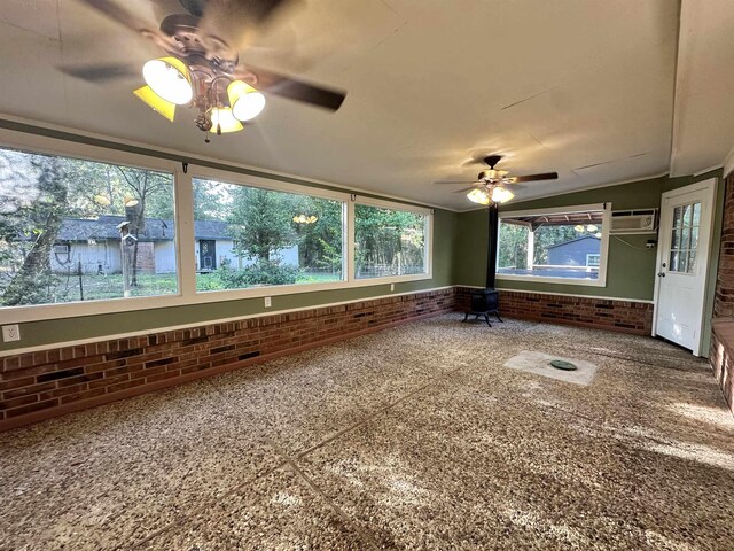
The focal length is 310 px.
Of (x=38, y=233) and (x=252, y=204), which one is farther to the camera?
(x=252, y=204)

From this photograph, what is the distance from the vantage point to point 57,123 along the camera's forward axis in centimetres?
247

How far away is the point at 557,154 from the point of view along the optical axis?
371 cm

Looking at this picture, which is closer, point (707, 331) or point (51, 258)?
point (51, 258)

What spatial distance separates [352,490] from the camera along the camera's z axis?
1.73 meters

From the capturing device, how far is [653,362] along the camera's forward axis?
3.82 meters

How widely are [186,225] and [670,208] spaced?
6628mm

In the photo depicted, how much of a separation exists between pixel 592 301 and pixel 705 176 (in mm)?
2351

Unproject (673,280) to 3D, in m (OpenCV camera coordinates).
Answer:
(4.48, 0.08, 4.50)

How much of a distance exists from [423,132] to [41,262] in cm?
347

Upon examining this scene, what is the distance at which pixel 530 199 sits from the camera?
20.2ft

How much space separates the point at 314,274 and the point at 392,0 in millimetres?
3414

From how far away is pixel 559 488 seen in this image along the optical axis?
5.77 ft

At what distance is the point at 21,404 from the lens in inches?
94.1

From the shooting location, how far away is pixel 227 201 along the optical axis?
3588mm

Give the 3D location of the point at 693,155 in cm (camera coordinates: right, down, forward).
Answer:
(367, -135, 347)

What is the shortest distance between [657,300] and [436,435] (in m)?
4.88

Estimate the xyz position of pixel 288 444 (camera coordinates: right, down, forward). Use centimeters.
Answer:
(-55, 118, 215)

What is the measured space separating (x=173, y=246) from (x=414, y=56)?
282 centimetres

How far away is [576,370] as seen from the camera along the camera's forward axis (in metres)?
3.52

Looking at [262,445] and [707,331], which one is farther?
[707,331]

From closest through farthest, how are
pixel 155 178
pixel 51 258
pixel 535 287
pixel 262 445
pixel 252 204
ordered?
1. pixel 262 445
2. pixel 51 258
3. pixel 155 178
4. pixel 252 204
5. pixel 535 287

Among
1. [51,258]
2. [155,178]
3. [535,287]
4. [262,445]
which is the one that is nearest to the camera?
[262,445]
